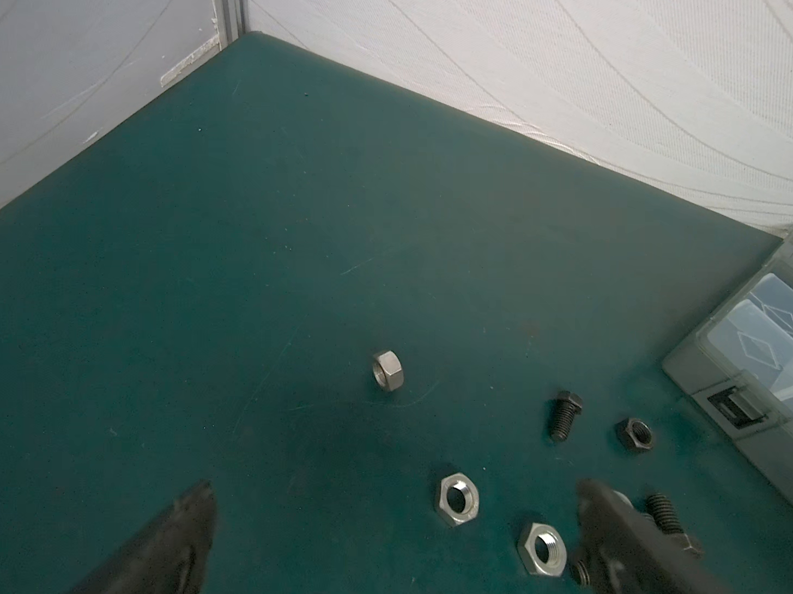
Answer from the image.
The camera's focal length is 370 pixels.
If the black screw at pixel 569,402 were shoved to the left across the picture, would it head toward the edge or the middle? the middle
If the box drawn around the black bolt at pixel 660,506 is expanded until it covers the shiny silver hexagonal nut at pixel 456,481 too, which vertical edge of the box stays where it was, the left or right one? right
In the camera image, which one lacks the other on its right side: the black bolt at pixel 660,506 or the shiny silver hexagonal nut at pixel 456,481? the black bolt
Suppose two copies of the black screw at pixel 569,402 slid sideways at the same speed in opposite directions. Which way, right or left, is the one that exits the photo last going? left
